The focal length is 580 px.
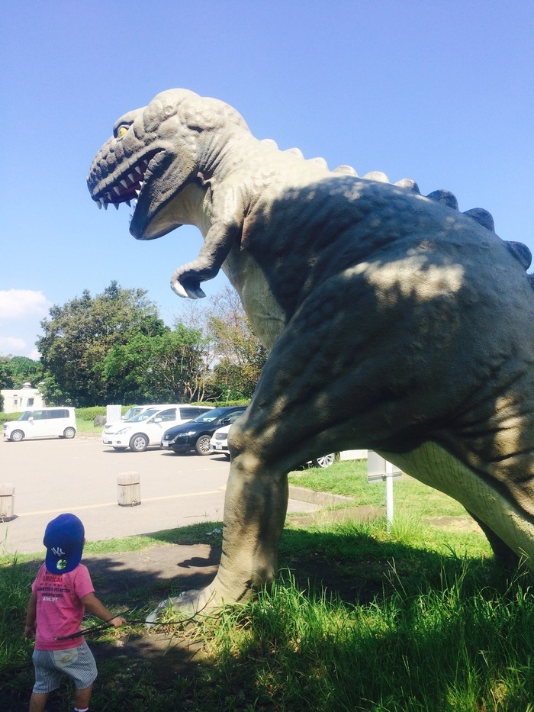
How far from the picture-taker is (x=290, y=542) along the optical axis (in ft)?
17.3

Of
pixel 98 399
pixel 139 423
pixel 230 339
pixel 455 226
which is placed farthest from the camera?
pixel 98 399

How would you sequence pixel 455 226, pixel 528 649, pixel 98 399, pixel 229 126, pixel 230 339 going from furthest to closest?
1. pixel 98 399
2. pixel 230 339
3. pixel 229 126
4. pixel 455 226
5. pixel 528 649

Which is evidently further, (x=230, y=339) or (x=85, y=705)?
(x=230, y=339)

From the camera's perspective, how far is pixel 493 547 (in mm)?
3467

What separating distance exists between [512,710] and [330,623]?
905 mm

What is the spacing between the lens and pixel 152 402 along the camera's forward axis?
41.2 m

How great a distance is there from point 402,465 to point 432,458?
0.27m

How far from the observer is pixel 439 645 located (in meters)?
2.38

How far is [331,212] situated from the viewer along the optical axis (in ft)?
9.86

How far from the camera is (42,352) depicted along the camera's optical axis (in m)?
45.9

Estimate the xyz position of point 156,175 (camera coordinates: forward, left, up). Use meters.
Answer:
(3.76, 0.72, 1.16)

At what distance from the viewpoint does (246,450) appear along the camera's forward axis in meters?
3.01

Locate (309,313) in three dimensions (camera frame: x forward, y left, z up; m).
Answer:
(2.89, -0.21, 0.21)

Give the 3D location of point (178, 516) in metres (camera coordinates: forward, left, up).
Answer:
(8.29, 1.25, -2.28)

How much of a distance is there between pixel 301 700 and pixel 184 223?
2972 mm

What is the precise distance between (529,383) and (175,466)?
1289 centimetres

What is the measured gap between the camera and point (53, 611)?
2516 mm

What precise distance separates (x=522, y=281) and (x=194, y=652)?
7.92 feet

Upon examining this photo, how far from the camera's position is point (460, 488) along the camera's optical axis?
272 cm

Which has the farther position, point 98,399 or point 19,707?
point 98,399

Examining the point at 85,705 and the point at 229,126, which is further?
the point at 229,126

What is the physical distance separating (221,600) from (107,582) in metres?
1.58
